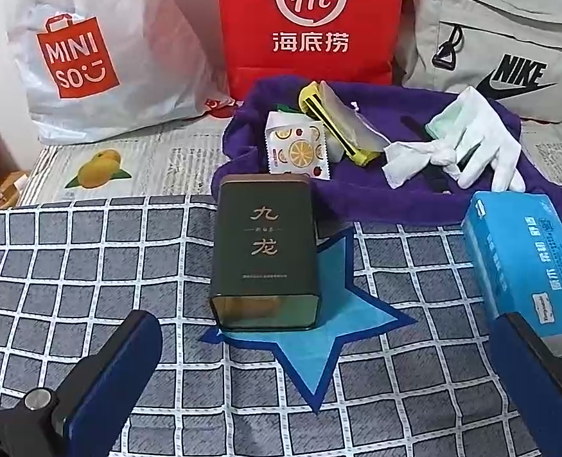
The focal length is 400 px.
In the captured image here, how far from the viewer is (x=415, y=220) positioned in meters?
0.378

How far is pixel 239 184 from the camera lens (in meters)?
0.337

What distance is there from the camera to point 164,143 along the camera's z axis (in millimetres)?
476

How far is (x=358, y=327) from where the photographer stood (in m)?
0.317

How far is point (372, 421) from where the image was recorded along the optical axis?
0.262 metres

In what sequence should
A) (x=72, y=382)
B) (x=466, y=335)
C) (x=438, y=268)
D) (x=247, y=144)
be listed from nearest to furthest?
(x=72, y=382) → (x=466, y=335) → (x=438, y=268) → (x=247, y=144)

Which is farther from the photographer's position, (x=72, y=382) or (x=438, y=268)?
(x=438, y=268)

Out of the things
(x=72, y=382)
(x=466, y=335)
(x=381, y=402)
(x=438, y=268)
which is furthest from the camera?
(x=438, y=268)

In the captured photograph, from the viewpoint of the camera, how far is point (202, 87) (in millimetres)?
495

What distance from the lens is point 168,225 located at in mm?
373

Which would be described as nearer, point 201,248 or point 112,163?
point 201,248

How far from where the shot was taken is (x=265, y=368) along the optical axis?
297mm

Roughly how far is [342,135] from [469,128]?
0.156m

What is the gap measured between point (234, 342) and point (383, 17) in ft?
1.334

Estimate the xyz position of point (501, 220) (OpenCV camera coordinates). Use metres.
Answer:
(0.195, -0.005, 0.312)

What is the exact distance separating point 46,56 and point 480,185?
20.64 inches

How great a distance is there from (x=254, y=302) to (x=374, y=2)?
1.232ft

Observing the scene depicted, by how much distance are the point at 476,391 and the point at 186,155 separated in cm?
39.6

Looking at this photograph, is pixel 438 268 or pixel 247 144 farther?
pixel 247 144

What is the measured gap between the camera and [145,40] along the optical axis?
1.222 ft

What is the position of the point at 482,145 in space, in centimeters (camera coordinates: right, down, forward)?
(22.6, -9.2, 39.6)

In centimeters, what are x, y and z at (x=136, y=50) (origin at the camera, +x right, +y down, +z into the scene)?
(-16.2, -18.8, 37.7)

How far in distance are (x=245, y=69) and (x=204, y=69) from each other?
0.180 ft
